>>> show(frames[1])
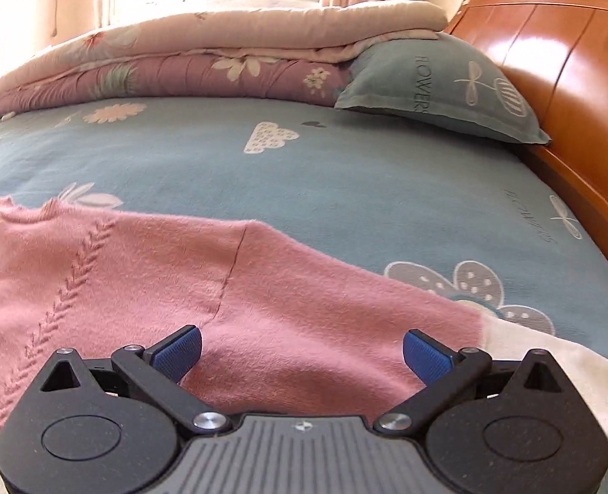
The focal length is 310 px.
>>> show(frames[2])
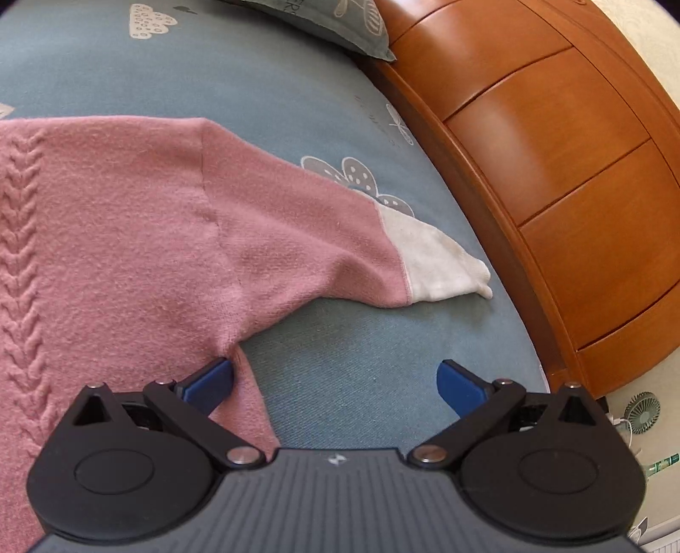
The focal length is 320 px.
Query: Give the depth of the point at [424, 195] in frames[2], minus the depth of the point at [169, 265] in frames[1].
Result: 23.4 cm
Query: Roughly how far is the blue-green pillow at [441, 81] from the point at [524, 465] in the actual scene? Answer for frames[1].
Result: about 60.7 cm
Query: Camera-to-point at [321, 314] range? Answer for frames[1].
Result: about 19.4 cm
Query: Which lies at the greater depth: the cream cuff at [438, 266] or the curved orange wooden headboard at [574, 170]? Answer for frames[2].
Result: the curved orange wooden headboard
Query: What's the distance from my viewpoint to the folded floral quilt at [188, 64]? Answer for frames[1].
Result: about 62.0 cm
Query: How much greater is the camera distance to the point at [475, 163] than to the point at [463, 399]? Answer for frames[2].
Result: about 42.5 cm
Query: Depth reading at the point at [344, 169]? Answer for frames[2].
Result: about 33.0 cm
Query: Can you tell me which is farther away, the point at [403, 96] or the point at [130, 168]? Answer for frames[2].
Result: the point at [403, 96]
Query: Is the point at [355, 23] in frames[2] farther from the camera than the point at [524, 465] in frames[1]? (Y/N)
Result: Y
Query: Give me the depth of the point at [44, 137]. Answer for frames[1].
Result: about 43.9 cm
